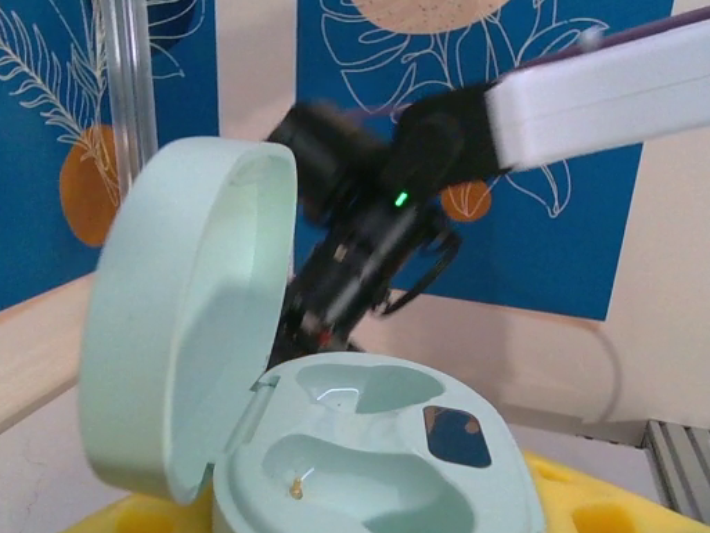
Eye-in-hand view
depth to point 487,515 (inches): 2
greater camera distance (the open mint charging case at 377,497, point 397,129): point 397,129
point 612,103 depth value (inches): 12
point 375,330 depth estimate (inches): 30
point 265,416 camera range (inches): 3
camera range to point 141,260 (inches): 2
